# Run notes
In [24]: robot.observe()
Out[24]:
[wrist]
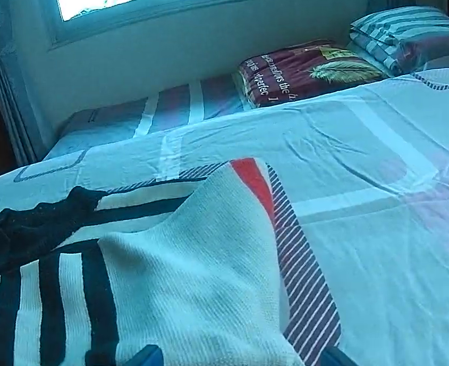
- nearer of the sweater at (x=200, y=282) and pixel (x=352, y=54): the sweater at (x=200, y=282)
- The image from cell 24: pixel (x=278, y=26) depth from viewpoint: 72.4 in
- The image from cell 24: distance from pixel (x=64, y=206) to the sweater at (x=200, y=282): 8.4 in
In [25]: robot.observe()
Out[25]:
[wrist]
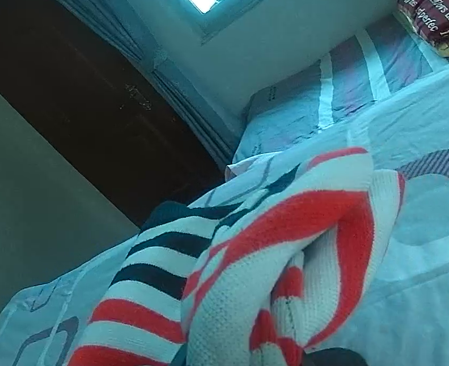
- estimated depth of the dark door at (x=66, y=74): 84.3 in
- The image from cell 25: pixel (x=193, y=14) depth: 73.2 in
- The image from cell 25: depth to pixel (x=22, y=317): 32.2 in
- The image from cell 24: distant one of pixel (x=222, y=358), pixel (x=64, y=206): pixel (x=64, y=206)
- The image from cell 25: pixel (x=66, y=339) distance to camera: 21.8 in
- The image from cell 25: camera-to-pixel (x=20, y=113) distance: 93.6 in
